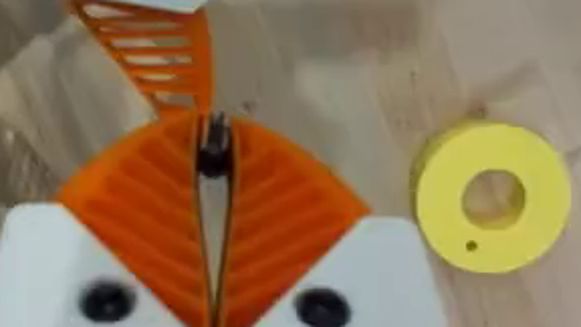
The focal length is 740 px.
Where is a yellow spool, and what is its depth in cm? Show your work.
Position in the image: (481, 243)
Edge pixels: (414, 196), (569, 196)
Size in pixels = 569 - 414 = 155 px
Real size ≈ 8.9 cm
Depth = focal length * real size / size in pixels = 740 * 8.9 / 155 = 42.5 cm
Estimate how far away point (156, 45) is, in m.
0.27
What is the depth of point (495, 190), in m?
0.44
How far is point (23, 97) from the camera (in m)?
0.44
